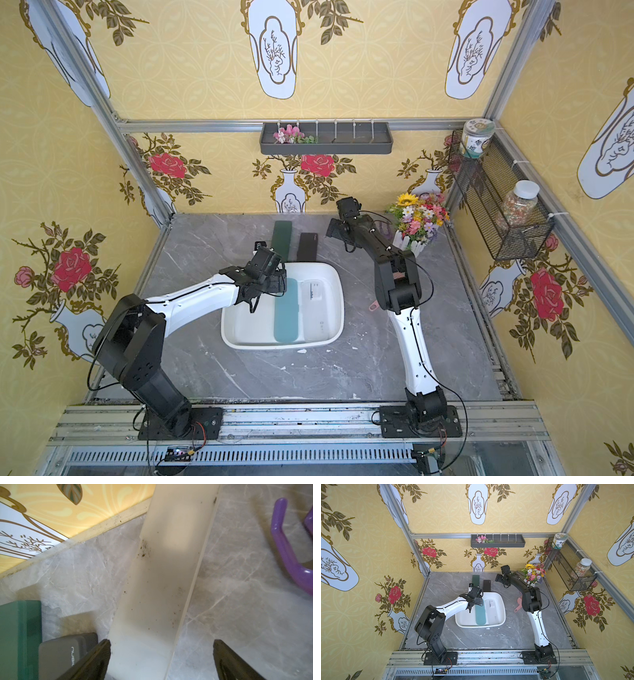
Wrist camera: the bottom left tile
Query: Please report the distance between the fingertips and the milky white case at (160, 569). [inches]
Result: Approximately 2.6 inches.
